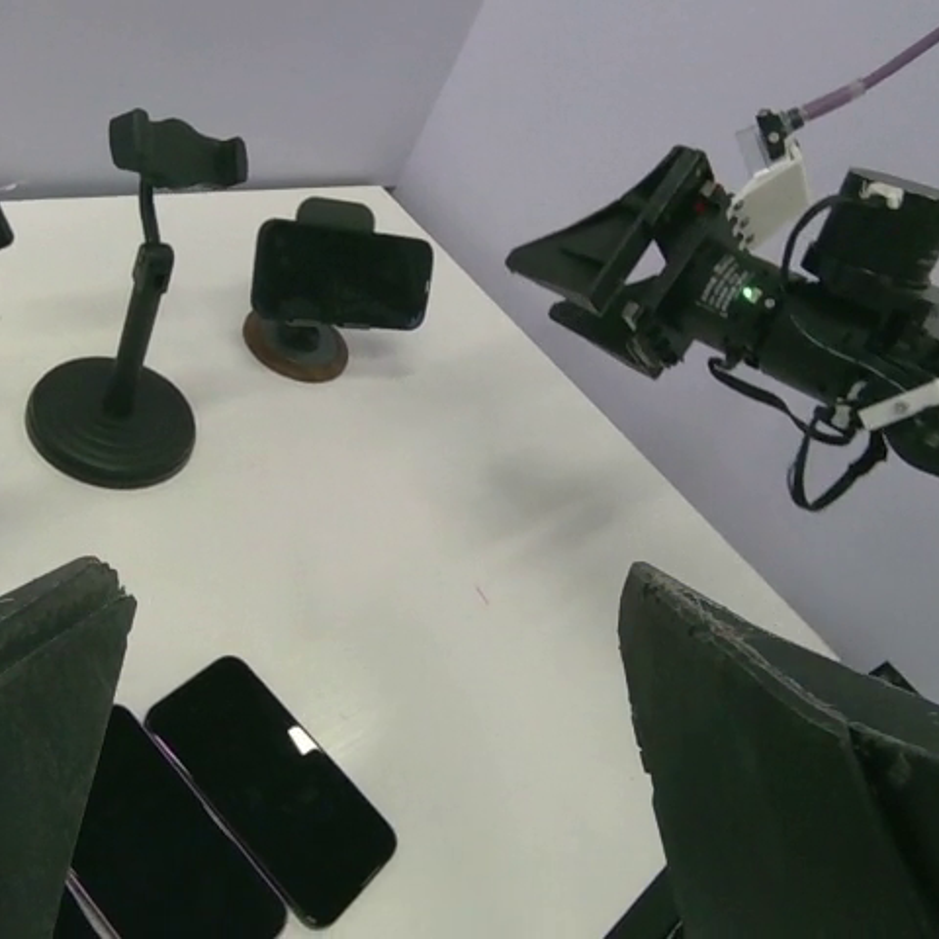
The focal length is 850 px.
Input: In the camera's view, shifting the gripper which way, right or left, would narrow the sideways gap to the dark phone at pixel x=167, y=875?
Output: left
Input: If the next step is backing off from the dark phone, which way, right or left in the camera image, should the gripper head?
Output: right
